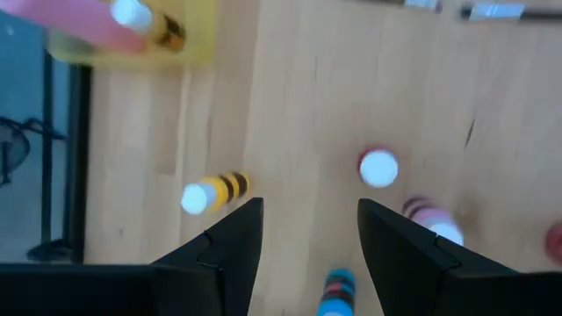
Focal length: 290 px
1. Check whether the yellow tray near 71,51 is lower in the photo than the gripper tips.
No.
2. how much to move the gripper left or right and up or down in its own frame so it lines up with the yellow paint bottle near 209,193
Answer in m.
Left: 0.079 m, down: 0.062 m.
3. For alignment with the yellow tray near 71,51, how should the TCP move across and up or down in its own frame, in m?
Left: 0.262 m, up: 0.064 m.
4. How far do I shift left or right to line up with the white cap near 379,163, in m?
Right: 0.062 m.
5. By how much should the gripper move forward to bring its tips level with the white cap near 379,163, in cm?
10.3 cm.
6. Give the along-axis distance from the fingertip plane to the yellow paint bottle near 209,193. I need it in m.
0.139 m.
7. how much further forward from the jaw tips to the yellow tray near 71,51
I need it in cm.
25.9 cm.
